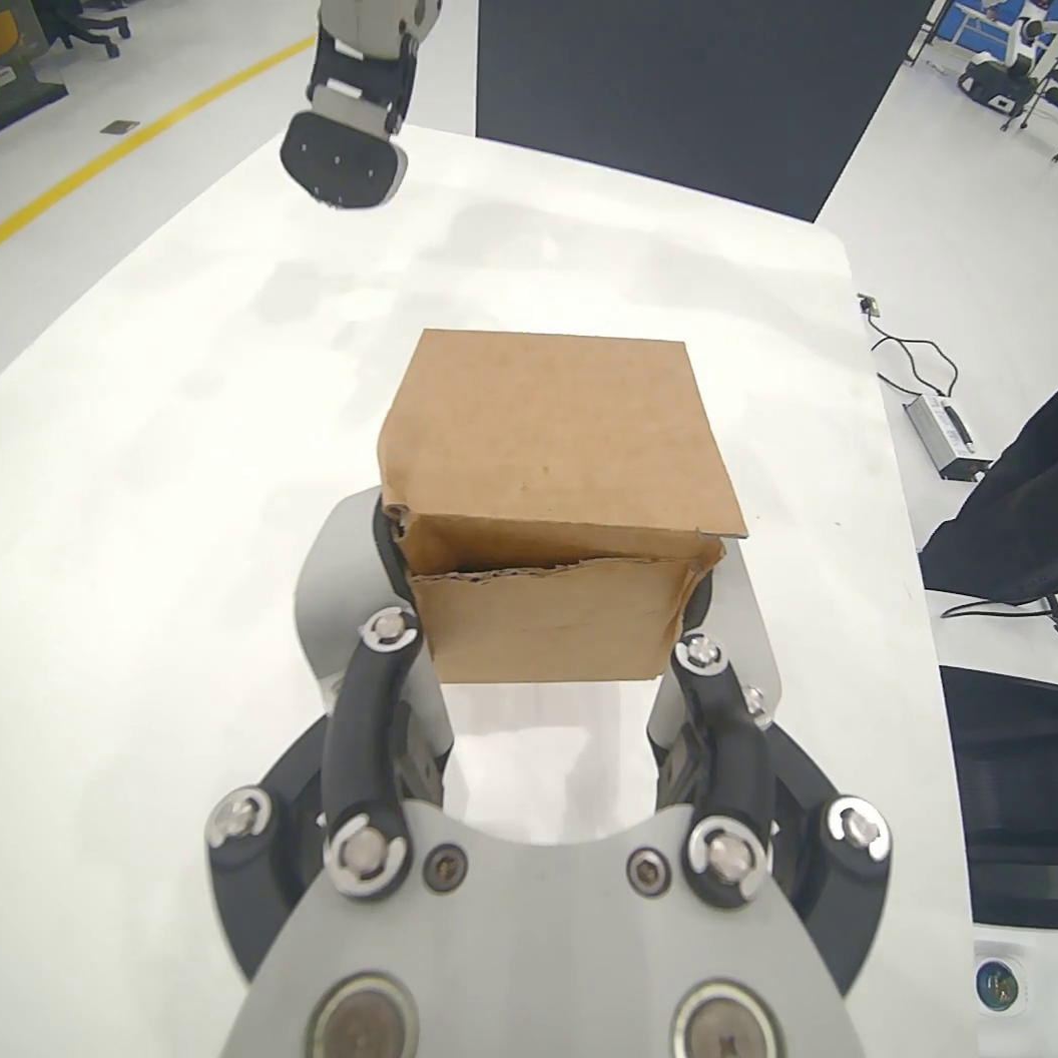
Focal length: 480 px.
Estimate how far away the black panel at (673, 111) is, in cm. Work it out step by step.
True span: about 75.1 cm
Endpoints: (476, 111), (876, 111)
Span in pixels = 876 - 476 = 400 px
Distance = focal length * true span / span in pixels = 480 * 75.1 / 400 = 90.1 cm
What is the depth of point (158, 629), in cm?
21.6
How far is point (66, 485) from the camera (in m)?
0.248
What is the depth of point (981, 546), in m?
0.702
